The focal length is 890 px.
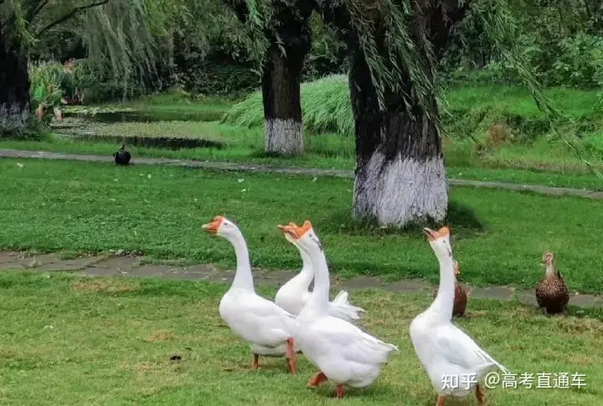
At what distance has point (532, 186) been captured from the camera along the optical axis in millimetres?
14445

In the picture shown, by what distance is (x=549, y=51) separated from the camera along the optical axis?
24266 mm

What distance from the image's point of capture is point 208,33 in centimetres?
2142

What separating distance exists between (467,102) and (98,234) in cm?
1600

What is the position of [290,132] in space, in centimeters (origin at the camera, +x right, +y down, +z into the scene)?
(-23, -143, 1809)

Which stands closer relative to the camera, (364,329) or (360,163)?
(364,329)

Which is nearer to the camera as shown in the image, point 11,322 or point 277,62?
point 11,322

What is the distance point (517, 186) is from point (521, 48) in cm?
521

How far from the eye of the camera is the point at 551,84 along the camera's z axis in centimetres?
2389

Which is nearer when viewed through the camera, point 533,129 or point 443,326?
point 443,326

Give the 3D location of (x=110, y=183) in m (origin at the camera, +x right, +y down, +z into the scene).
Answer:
(-3.02, -0.30, 14.02)

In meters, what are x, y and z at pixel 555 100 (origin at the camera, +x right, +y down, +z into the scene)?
(6.36, -2.56, 22.23)

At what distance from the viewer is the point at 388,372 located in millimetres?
5551

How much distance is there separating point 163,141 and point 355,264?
51.2 ft

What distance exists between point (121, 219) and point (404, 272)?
4.12 meters

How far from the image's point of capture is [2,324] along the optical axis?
6.75 metres

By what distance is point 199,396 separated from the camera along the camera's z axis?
499cm

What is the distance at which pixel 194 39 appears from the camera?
34812 mm

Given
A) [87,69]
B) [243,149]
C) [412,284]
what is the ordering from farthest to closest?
[87,69] > [243,149] > [412,284]

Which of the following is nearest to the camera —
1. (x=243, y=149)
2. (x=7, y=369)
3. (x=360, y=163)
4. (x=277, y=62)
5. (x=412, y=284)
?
(x=7, y=369)

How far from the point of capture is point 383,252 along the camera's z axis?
31.1 feet

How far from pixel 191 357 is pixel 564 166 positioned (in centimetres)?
1334

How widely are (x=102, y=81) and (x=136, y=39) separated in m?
18.0
